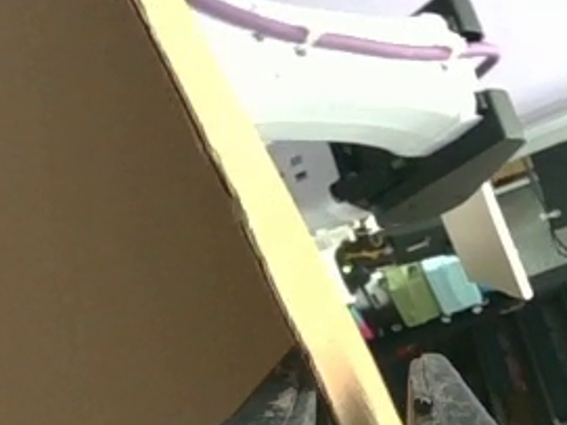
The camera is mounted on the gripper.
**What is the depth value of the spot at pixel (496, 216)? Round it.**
The spot at pixel (496, 216) sits about 50 inches away.

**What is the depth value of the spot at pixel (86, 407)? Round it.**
The spot at pixel (86, 407) sits about 6 inches away.

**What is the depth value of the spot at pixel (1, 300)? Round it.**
The spot at pixel (1, 300) sits about 6 inches away.

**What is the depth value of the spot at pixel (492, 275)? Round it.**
The spot at pixel (492, 275) sits about 52 inches away.

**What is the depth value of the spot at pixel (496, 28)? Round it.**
The spot at pixel (496, 28) sits about 36 inches away.

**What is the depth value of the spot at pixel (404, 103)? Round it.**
The spot at pixel (404, 103) sits about 17 inches away.

